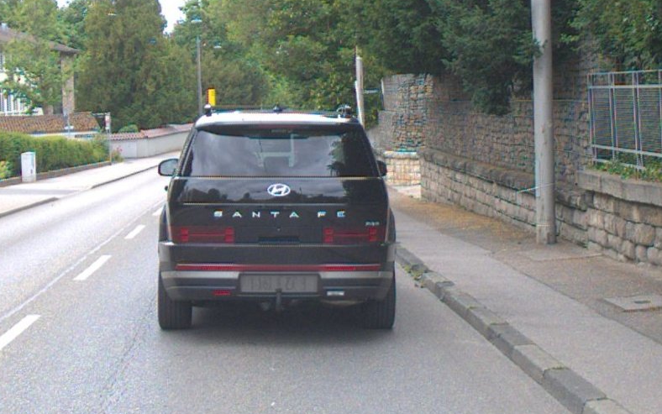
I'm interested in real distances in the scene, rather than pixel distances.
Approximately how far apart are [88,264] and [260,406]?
372 inches

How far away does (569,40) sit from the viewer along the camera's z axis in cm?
1521

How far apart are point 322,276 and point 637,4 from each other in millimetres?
5589

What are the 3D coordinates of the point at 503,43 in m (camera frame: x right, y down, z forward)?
(2.17, -1.96, 17.02)

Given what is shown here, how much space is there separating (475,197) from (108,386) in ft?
52.4

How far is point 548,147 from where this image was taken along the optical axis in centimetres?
1666

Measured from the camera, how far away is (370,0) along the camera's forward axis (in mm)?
25025

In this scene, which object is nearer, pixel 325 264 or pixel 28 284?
pixel 325 264

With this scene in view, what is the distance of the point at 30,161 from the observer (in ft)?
164

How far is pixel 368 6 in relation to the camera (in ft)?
80.0

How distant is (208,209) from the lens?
9758mm

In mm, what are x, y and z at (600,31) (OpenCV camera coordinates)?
(3043, -1892, 15388)

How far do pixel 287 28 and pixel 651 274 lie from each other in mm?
41103

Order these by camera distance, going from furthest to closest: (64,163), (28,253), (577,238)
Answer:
(64,163) → (28,253) → (577,238)

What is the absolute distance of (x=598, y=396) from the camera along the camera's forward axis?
773cm

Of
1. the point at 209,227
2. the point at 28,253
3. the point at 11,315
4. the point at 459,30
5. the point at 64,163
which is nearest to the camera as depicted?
the point at 209,227

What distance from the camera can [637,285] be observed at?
41.0 ft

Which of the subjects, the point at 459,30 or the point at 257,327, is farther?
the point at 459,30

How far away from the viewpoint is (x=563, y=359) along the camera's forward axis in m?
9.06

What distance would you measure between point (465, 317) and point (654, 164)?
3.09 metres

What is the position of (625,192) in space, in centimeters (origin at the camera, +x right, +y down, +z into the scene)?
(304, -15, 1417)

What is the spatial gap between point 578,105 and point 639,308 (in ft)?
20.4

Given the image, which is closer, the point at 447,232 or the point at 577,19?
the point at 577,19
